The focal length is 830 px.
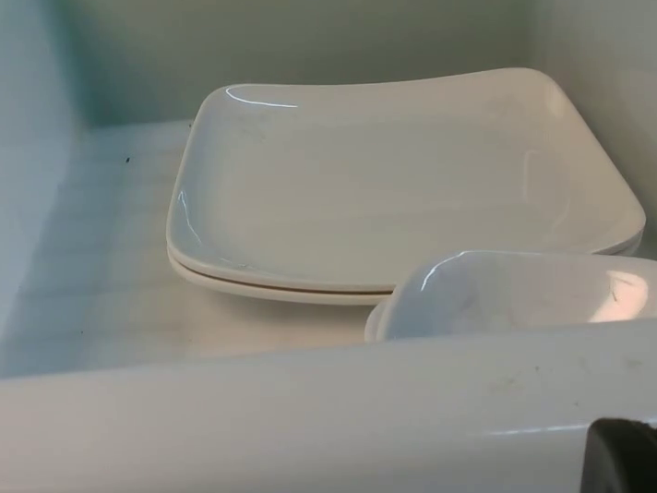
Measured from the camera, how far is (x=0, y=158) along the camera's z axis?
1.395 ft

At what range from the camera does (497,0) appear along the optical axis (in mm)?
581

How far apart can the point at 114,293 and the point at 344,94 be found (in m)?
0.234

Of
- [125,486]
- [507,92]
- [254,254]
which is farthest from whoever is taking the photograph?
[507,92]

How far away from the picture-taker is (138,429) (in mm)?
145

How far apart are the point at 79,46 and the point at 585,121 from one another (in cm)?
33.9

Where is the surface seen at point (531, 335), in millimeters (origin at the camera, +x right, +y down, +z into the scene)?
(38, 17, 157)

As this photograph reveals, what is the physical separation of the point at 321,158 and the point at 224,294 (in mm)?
139

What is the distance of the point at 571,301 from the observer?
33.5cm

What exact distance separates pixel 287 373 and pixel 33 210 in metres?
0.351

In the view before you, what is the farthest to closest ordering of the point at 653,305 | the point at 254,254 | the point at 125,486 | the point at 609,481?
the point at 254,254
the point at 653,305
the point at 125,486
the point at 609,481

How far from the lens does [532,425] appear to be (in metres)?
0.139

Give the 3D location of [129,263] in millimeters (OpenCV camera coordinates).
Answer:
(-105, 9, 443)

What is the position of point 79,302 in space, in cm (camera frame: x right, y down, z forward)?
(-12.3, 2.8, 41.3)

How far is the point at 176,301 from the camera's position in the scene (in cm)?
41.0

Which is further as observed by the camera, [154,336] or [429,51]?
[429,51]

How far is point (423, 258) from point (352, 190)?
0.080 meters

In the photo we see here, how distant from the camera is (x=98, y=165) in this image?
54.5 centimetres

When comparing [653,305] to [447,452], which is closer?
[447,452]

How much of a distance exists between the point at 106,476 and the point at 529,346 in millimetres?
78

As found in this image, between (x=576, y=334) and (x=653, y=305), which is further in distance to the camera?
(x=653, y=305)

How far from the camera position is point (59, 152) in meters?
0.527

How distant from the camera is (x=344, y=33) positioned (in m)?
0.585
